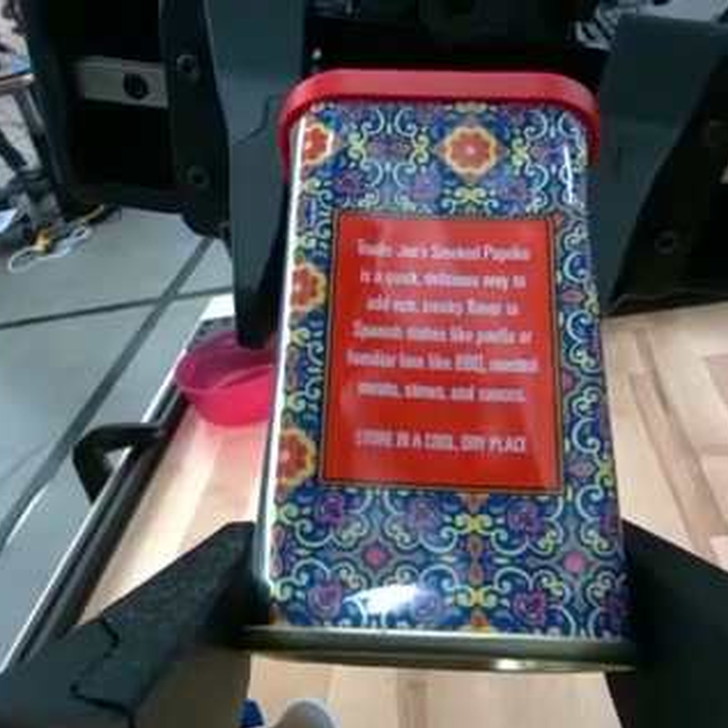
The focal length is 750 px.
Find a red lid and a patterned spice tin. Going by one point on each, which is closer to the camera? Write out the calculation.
Red lid: pixel (345, 83), depth ≈ 11.0 cm
Patterned spice tin: pixel (442, 538), depth ≈ 8.8 cm
Compare the depths: 8.8 < 11.0
Answer: patterned spice tin
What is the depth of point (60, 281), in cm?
365.4
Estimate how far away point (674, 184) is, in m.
0.153
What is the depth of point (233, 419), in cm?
65.8
